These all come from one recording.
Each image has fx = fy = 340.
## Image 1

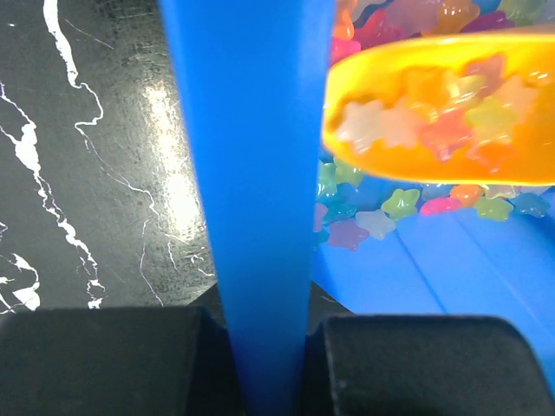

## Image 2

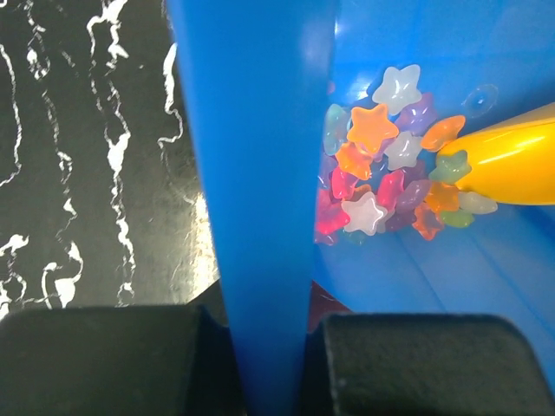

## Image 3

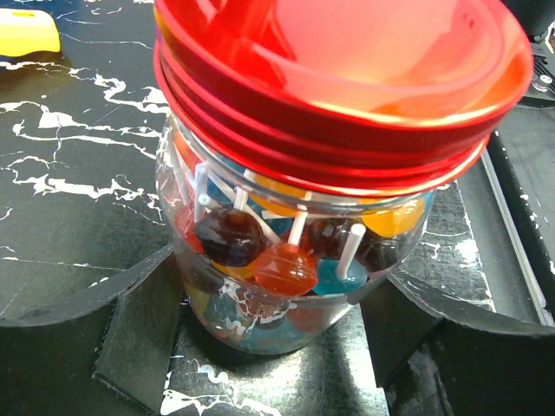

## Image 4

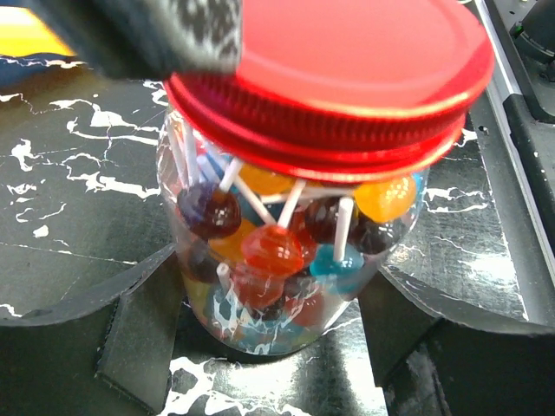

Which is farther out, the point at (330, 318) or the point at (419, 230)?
the point at (419, 230)
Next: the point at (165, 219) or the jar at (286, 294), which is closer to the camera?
the jar at (286, 294)
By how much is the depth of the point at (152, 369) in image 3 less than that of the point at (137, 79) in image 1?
7.5 cm
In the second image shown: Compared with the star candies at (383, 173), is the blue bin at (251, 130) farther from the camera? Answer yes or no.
no
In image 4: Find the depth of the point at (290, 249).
7.6 cm
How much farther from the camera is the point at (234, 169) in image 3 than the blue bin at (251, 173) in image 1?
2.7 cm
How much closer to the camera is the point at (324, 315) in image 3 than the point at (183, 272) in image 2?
14.5 cm
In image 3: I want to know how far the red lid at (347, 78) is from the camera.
5.4 cm
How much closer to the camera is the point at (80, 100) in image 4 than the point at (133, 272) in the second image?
3.6 cm
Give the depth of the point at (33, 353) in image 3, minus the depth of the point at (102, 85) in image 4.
-16.6 cm
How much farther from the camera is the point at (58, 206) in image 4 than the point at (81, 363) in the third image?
10.4 cm
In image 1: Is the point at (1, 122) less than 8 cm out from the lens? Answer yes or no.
no
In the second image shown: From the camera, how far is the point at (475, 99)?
16.3 cm
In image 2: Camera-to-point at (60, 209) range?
24.2 cm
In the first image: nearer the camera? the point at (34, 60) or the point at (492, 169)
the point at (492, 169)
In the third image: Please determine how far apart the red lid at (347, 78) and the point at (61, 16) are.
29.5 cm
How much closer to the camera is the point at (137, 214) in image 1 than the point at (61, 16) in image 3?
3.4 cm
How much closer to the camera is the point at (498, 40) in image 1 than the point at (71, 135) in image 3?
7.6 cm
